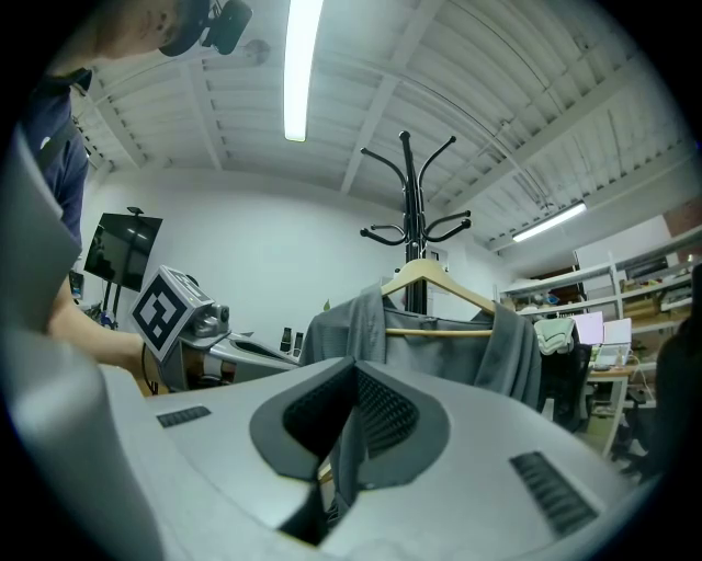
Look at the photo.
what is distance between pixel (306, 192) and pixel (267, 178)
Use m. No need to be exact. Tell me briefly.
Somewhere around 0.6m.
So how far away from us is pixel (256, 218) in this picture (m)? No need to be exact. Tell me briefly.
Close to 1.6m.
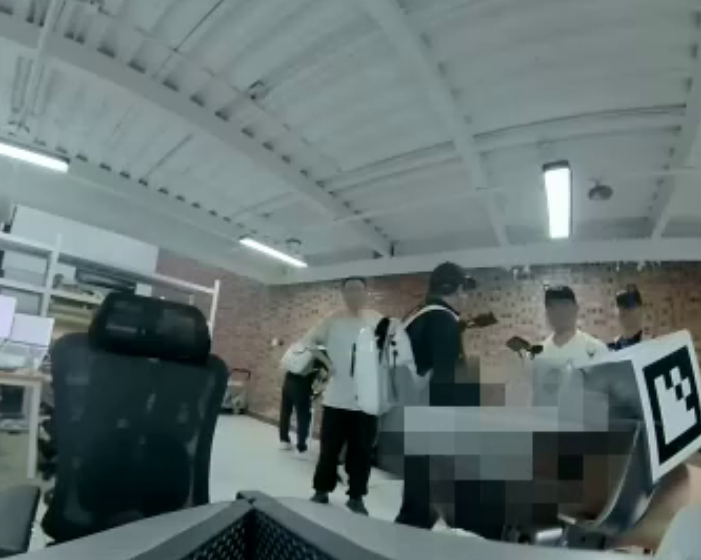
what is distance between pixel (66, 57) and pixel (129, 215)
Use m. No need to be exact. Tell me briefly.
Somewhere around 2.2m.
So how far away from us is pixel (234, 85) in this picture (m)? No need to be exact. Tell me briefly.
Close to 1.9m.
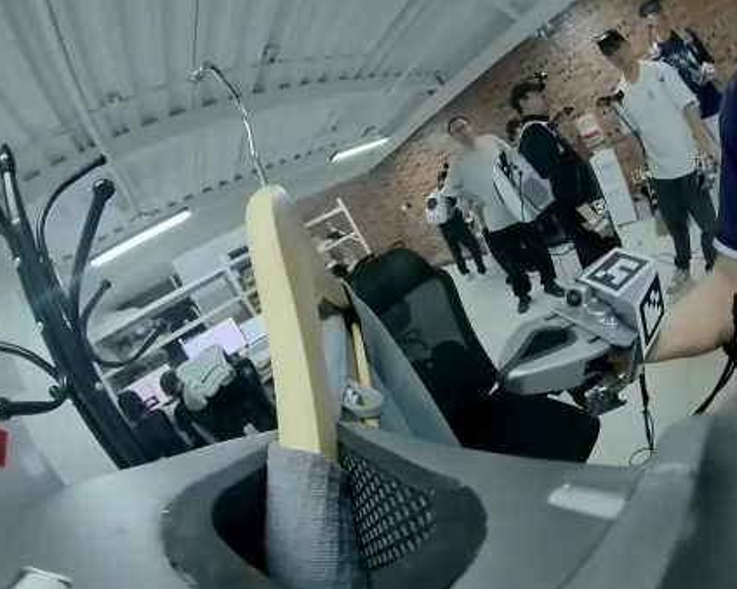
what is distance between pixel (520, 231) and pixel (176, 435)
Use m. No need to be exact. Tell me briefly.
Somewhere around 3.2m.
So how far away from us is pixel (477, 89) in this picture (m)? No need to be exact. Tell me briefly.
Close to 2.9m.
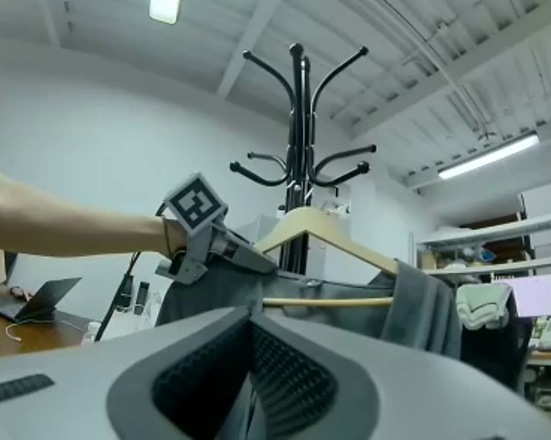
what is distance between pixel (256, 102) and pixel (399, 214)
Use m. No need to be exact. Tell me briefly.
Somewhere around 2.3m.
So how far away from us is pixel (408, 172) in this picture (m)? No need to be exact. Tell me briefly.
Close to 3.2m.
